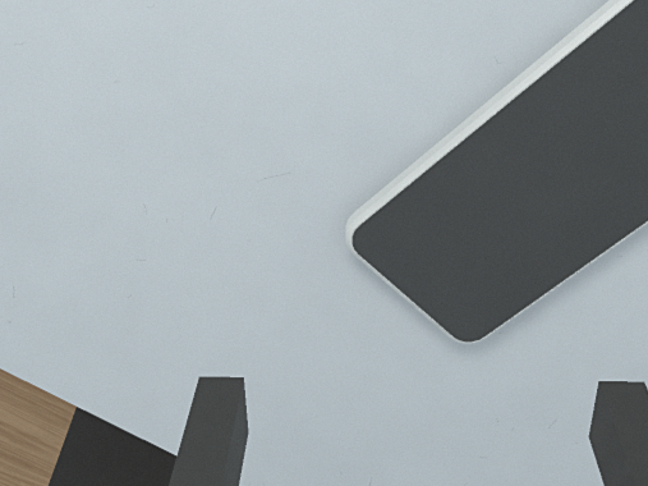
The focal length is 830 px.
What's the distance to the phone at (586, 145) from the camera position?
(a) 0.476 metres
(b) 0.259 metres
(b) 0.259 metres
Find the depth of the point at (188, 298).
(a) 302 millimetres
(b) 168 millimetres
(a) 302 millimetres
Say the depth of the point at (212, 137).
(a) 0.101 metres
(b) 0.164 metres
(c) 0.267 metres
(c) 0.267 metres
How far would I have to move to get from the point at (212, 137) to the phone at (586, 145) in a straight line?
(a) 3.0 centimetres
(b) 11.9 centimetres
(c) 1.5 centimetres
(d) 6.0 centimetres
(b) 11.9 centimetres
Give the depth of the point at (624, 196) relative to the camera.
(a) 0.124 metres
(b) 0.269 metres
(b) 0.269 metres
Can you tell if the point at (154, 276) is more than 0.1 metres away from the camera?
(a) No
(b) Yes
(b) Yes
